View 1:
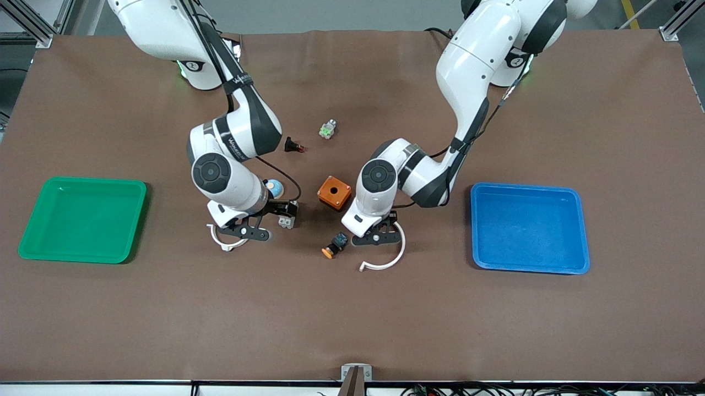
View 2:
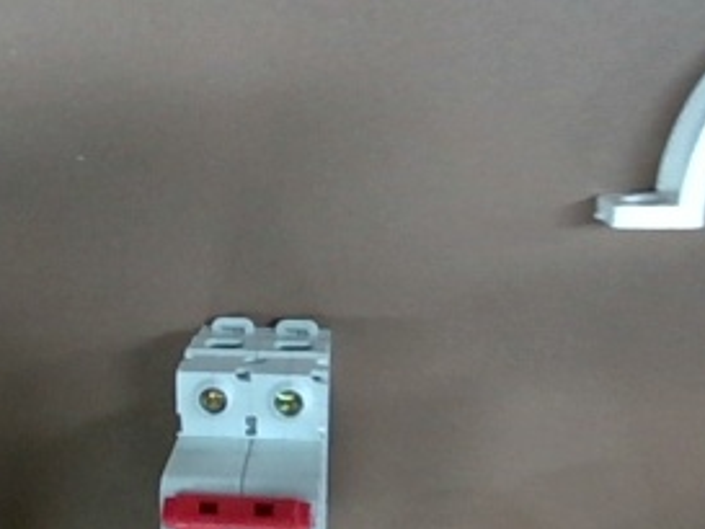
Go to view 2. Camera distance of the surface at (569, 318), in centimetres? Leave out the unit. 27.2
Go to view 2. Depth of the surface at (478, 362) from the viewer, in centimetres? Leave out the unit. 27.6
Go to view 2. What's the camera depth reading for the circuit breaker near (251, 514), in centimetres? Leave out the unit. 21.1
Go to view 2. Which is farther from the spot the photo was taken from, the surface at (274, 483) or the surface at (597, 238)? surface at (597, 238)
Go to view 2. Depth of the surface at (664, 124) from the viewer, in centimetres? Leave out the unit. 25.8
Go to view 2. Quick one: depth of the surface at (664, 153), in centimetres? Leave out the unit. 25.9
